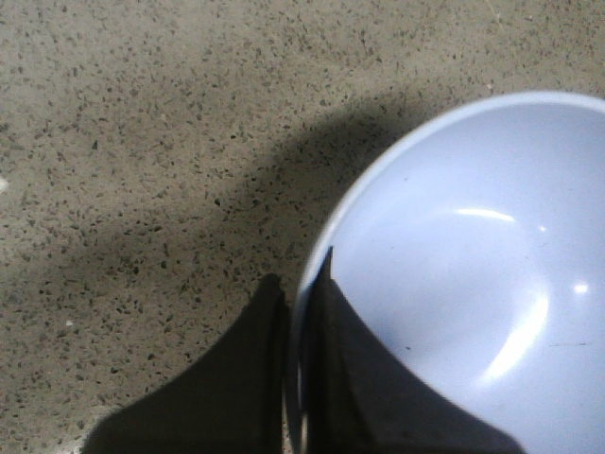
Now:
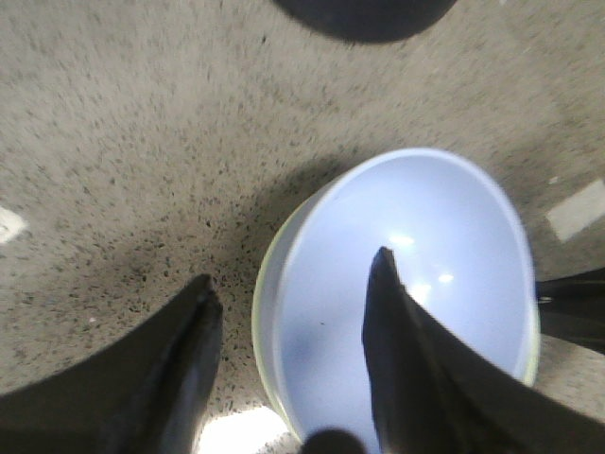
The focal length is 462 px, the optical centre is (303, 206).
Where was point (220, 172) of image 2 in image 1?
[233, 137]
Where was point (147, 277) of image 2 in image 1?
[140, 269]
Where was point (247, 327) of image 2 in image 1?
hidden
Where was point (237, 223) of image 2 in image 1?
[254, 202]
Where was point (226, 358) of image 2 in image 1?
hidden
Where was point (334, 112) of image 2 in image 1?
[375, 63]
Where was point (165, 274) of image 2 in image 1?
[163, 266]
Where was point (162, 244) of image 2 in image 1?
[158, 227]
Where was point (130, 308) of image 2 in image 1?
[118, 309]
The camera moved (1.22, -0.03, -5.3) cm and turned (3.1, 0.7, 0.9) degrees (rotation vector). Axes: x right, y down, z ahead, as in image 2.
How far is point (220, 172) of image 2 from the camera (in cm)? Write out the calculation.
Same point in image 1: (233, 137)
Lens distortion: small
With the camera's turn undone = (233, 137) rotated by (-3.1, -0.7, -0.9) degrees = (227, 163)
Disparity in y = 163 − 172 = -9 px, too small to triangulate
Depth by eye ≈ 25.5 cm
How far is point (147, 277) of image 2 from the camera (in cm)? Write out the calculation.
Same point in image 1: (140, 269)
Lens distortion: small
With the camera's turn undone = (140, 269) rotated by (-3.1, -0.7, -0.9) degrees = (133, 298)
Disparity in y = 298 − 277 = 21 px
Pixels from centre = 298 − 206 = 92 px
Depth = (focal length × move down − pixels from centre × move ahead) ÷ disparity = (462 × (-0.03) − 92 × (-5.3)) ÷ 21 = (-13.86 − (-487.6)) ÷ 21 = 473.74 ÷ 21 = 22.6 cm
